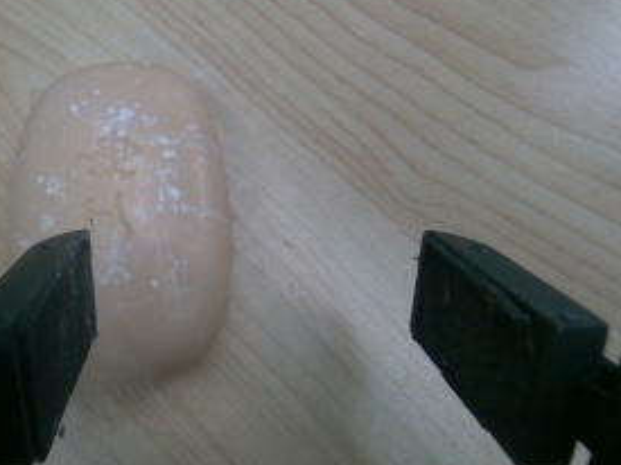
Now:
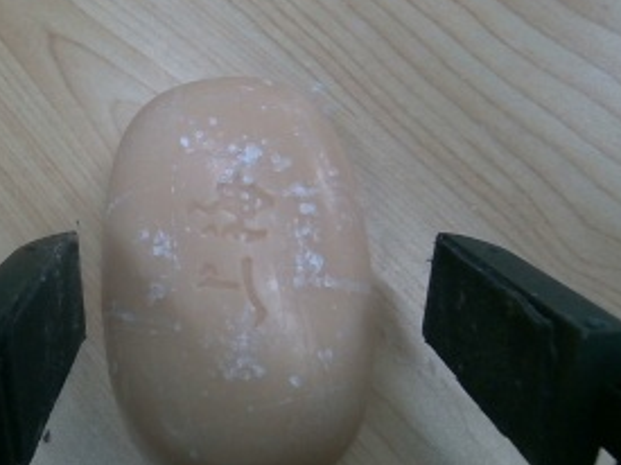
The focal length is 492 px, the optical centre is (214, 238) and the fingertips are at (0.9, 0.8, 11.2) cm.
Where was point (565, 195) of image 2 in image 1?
[399, 149]
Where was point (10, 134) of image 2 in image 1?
out of view
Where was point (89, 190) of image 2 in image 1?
[9, 161]
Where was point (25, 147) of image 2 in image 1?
out of view
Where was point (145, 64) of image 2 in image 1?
[58, 59]
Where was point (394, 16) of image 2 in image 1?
[264, 15]
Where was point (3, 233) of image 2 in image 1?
out of view
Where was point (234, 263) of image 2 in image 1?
[109, 196]
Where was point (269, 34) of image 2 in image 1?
[163, 33]
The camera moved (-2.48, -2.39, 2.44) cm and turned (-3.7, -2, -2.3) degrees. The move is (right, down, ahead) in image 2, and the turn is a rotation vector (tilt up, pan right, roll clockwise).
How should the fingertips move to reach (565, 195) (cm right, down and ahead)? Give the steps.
Match in image 1: (399, 149)
Lens distortion: small
Corrected for the turn = (399, 149) rotated by (3.7, 2, 2.3) degrees = (426, 122)
Disparity in x = 426 - 565 = -139 px
Pixels from centre = 426 - 214 = 212 px
Depth = (focal length * move right - pixels from centre * move ahead) / disparity = (492 * (-2.48) - 212 * 2.44) / (-139) = (-1220.16 - 517.28) / (-139) = -1737.44 / (-139) = 12.5 cm
Right of the camera = (x - centre x) * depth / focal length = (565 - 214) * 12.5 / 492 = 8.9 cm
Down from the camera = (y - centre y) * depth / focal length = (195 - 238) * 12.5 / 492 = -1.1 cm
From the fingertips = (right, down, depth) - fingertips = (8.9, -1.1, 12.5) - (0.9, 0.8, 11.2) = (8.0, -1.9, 1.3) cm
Between the fingers? no
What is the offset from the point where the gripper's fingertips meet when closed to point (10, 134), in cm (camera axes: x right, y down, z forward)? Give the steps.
Match in image 1: out of view, so can't triangulate
Depth by eye: about 13.7 cm
Right of the camera = (x - centre x) * depth / focal length = (10 - 214) * 13.7 / 492 = -5.7 cm
Down from the camera = (y - centre y) * depth / focal length = (134 - 238) * 13.7 / 492 = -2.9 cm
From the fingertips = (right, down, depth) - fingertips = (-5.7, -2.9, 13.7) - (0.9, 0.8, 11.2) = (-6.6, -3.7, 2.5) cm
Between the fingers? no
